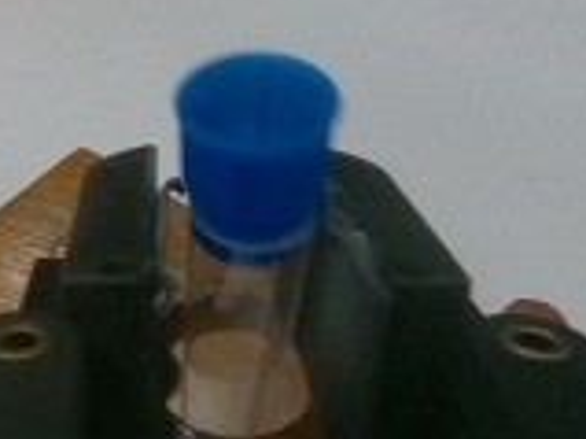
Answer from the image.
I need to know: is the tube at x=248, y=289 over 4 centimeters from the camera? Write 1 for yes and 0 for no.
1
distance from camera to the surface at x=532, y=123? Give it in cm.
27.0
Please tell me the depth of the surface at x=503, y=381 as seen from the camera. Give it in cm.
6.9
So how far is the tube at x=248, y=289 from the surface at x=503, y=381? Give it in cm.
2.4
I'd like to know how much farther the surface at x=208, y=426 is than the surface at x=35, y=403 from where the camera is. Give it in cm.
2.2
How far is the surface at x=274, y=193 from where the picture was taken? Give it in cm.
7.4
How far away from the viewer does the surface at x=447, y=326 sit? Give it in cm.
7.6
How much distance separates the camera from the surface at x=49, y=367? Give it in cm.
6.5
